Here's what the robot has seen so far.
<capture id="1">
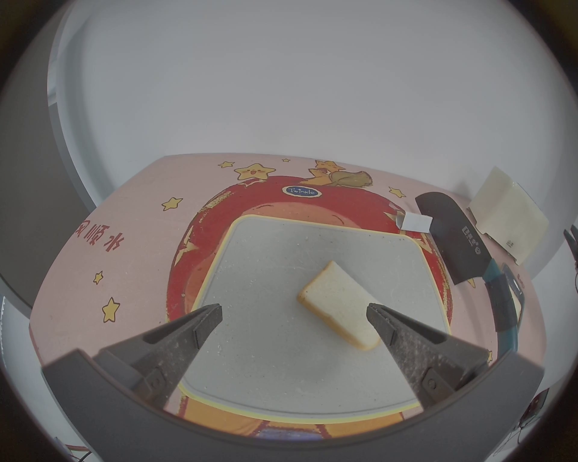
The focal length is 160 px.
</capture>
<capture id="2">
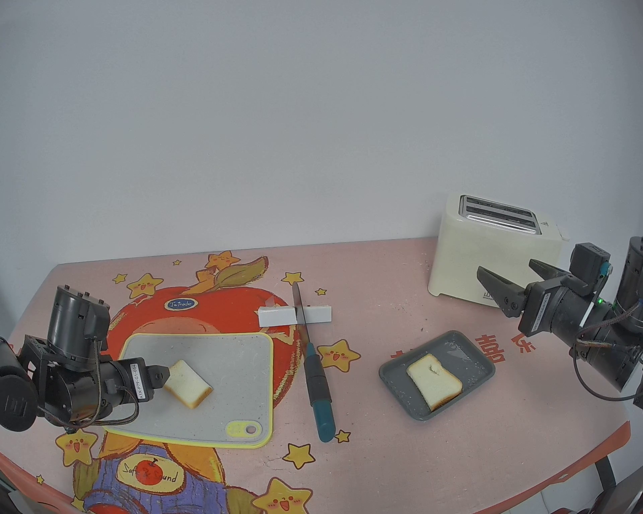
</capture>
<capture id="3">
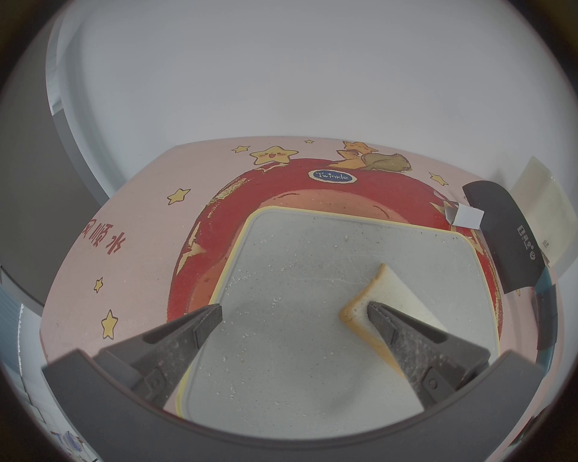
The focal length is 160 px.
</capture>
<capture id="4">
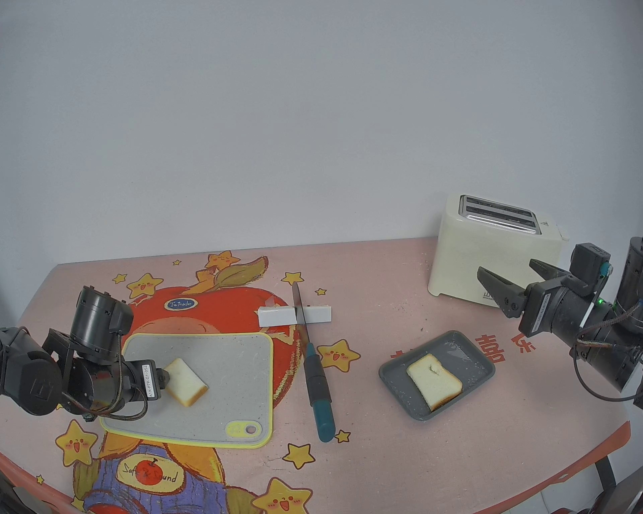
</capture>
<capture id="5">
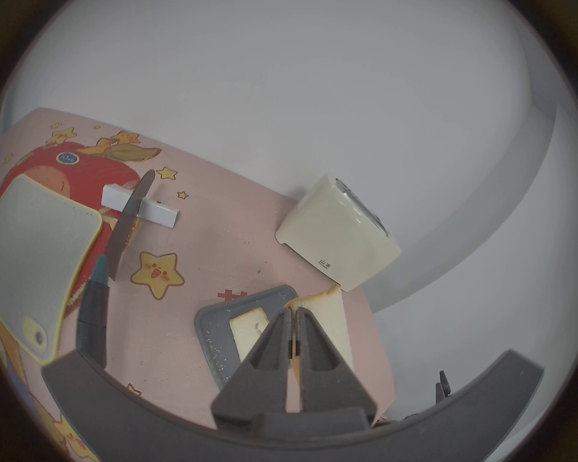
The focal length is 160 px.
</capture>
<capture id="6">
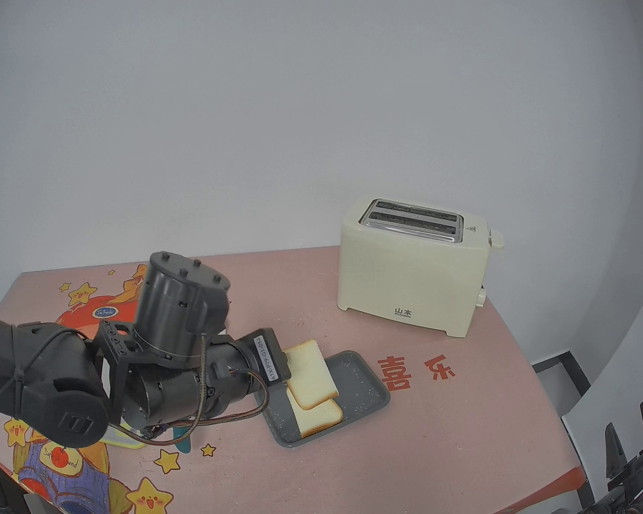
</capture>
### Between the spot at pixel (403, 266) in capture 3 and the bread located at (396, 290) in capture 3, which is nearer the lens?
the bread located at (396, 290) in capture 3

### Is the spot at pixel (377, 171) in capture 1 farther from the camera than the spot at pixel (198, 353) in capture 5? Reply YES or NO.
YES

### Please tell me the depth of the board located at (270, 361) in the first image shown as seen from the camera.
9.8 cm

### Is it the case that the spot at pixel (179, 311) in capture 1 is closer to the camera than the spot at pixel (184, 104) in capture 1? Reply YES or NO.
YES

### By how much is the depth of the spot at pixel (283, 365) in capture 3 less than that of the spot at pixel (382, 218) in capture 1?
15.6 cm

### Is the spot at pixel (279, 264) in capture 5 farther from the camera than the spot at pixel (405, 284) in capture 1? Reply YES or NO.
YES

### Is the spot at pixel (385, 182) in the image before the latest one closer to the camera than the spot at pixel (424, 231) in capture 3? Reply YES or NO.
NO

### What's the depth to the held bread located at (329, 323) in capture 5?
9.6 cm

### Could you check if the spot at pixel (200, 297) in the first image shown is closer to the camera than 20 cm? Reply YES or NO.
YES

